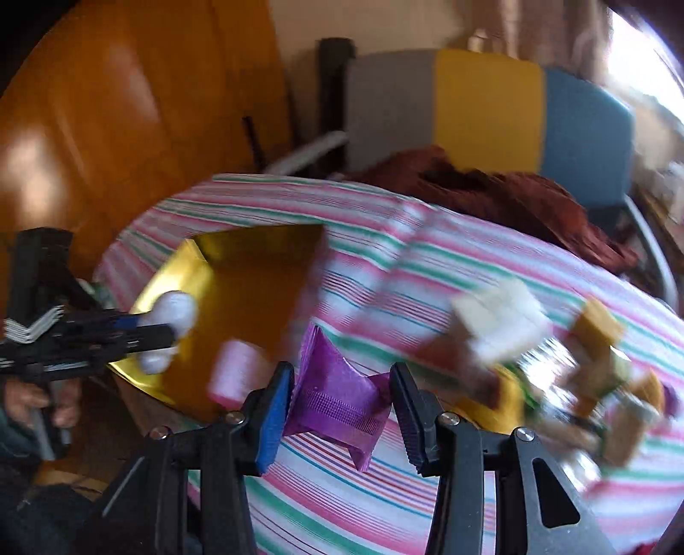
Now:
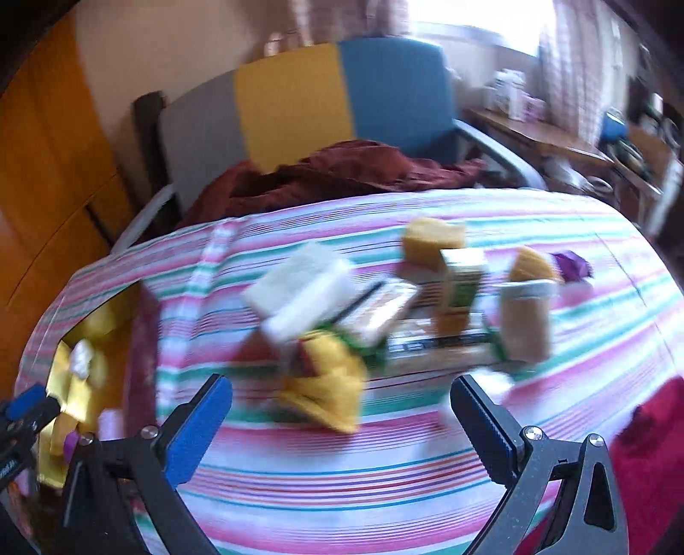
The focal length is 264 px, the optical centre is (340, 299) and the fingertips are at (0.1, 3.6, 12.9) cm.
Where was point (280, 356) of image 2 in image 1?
[465, 374]
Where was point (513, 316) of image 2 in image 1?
[623, 425]
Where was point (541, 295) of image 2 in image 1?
[647, 420]
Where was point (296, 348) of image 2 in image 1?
[492, 380]
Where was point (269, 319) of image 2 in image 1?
[479, 342]
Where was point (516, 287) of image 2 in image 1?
[638, 405]
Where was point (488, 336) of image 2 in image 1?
[602, 431]
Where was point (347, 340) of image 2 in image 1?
[525, 390]
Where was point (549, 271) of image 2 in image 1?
[658, 400]
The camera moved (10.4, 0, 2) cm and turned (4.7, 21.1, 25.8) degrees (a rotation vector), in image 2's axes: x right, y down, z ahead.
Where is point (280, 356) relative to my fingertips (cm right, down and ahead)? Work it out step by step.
In image 1: (465, 374)
Lens distortion: too large to triangulate
Depth ≈ 22.9 cm
Right of the camera ≈ -5.4 cm
Down from the camera ≈ 5.1 cm
From the fingertips = (right, down, depth) - fingertips = (-5.4, 5.1, 22.9) - (0.1, 3.6, 12.9) = (-5.5, 1.5, 10.0) cm
Between the fingers? no
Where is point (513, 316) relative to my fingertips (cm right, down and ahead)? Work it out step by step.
In image 1: (623, 425)
Lens distortion: too large to triangulate
Depth ≈ 18.5 cm
Right of the camera ≈ 14.4 cm
Down from the camera ≈ 1.4 cm
From the fingertips = (right, down, depth) - fingertips = (14.4, 1.4, 18.5) - (0.1, 3.6, 12.9) = (14.3, -2.2, 5.6) cm
Between the fingers? no
